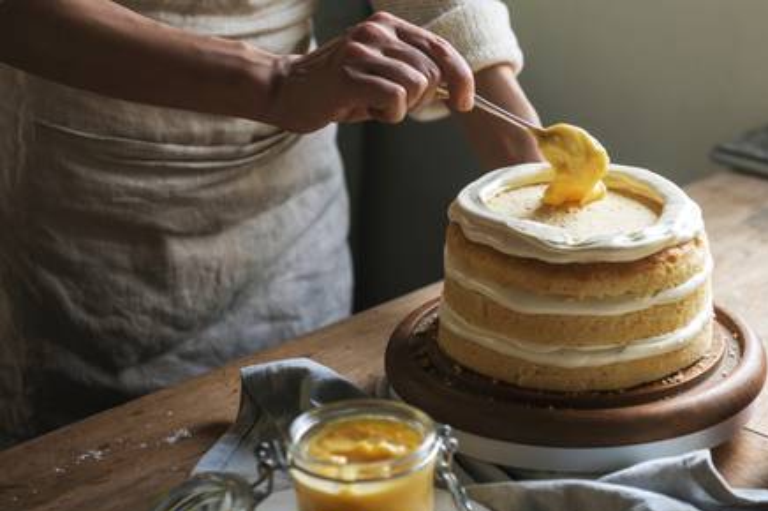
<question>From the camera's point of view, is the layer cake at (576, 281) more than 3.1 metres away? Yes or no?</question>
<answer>no</answer>
